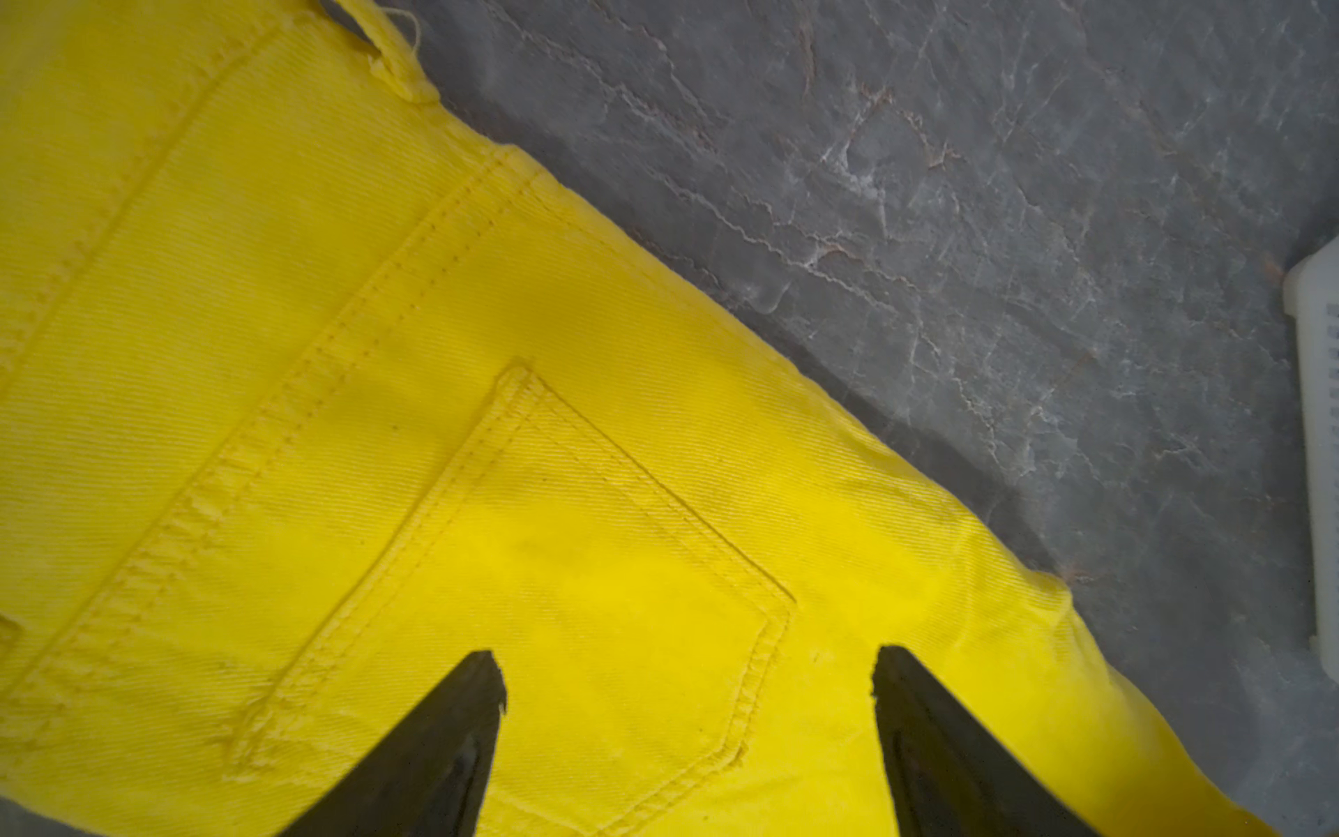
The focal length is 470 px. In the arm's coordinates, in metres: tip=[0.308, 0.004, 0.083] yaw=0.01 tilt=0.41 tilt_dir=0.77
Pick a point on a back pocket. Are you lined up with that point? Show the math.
Back pocket: pixel (579, 579)
Going straight down, the gripper lands at: (621, 554)
Error right in the picture ≈ -0.013 m
Error up in the picture ≈ -0.008 m
Picture right, in the arm's axes = (cos(yaw), sin(yaw)) = (cos(0.01), sin(0.01)) = (1.000, 0.010)
Picture up, in the arm's axes = (-sin(yaw), cos(yaw)) = (-0.010, 1.000)
Move = error right · picture right + error up · picture up = -0.013 · (1.000, 0.010) + (-0.008) · (-0.010, 1.000) = (-0.013, -0.008) m
Goal = tip + move = (0.308, 0.004) + (-0.013, -0.008) = (0.295, -0.004) m
Distance to move = √((-0.013)² + (-0.008)²) = 0.015 m
Lined up (within 0.02 m)? 0.015 < 0.02, so yes
